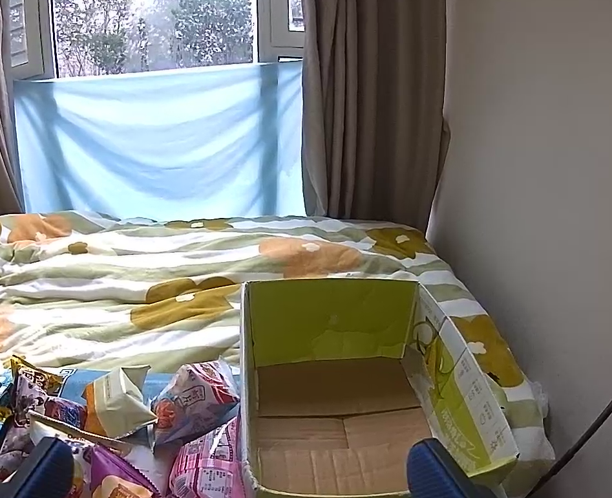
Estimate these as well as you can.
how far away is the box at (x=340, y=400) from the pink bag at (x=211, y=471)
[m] 0.215 metres
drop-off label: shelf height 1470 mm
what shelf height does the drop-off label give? The label gives a shelf height of 1470 mm.
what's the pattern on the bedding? stripes with large flowers
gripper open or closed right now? The gripper is open.
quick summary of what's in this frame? An empty open cardboard box, green on the inside walls, sits next to a pile of colorful snack packets by a bed, with a window and curtains behind.
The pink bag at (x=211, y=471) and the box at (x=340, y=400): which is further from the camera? the box
